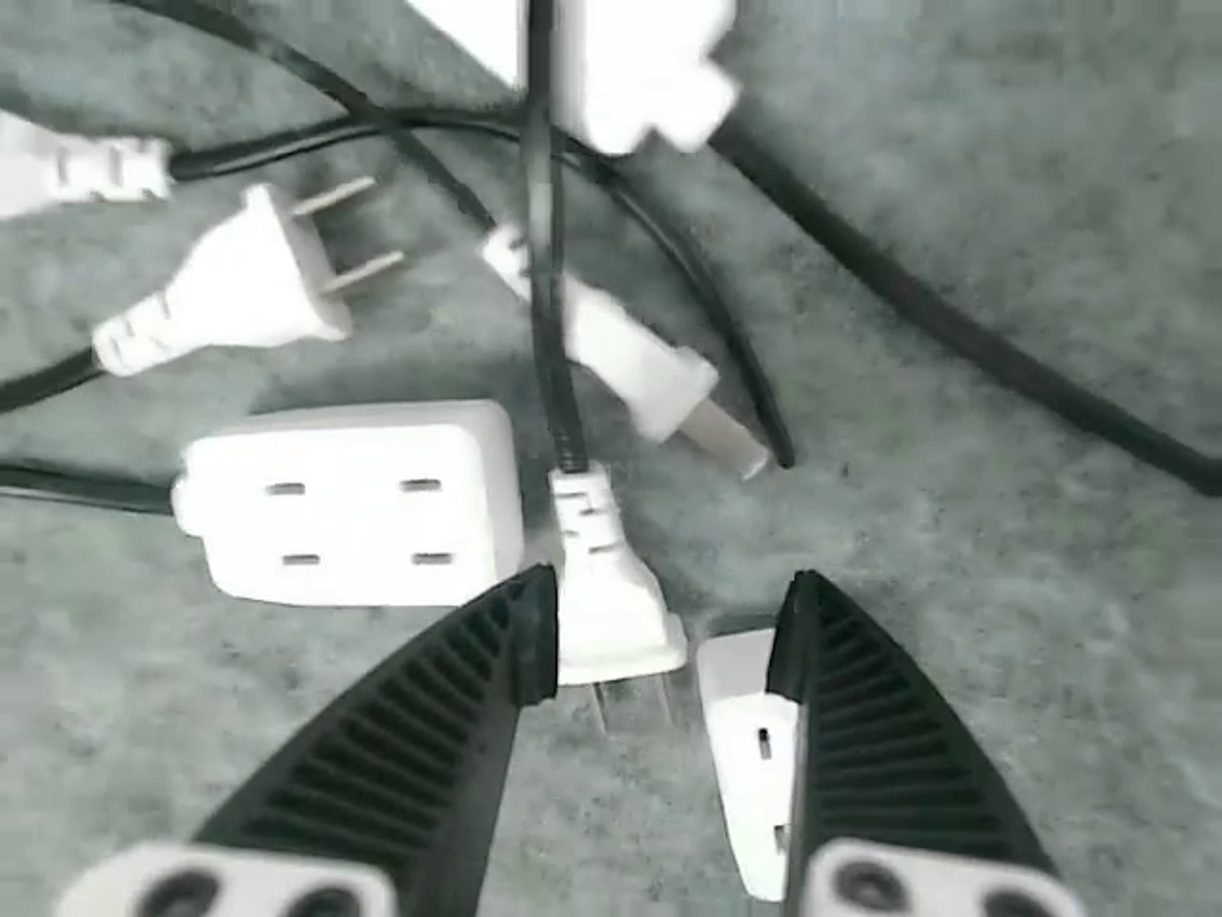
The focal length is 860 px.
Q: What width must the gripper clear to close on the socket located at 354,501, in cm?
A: ~3.4 centimetres.
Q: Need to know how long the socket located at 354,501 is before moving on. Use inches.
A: ~2.2 inches.
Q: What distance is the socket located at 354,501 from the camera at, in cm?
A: ~14.2 centimetres.
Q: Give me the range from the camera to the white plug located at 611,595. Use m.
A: ~0.157 metres.
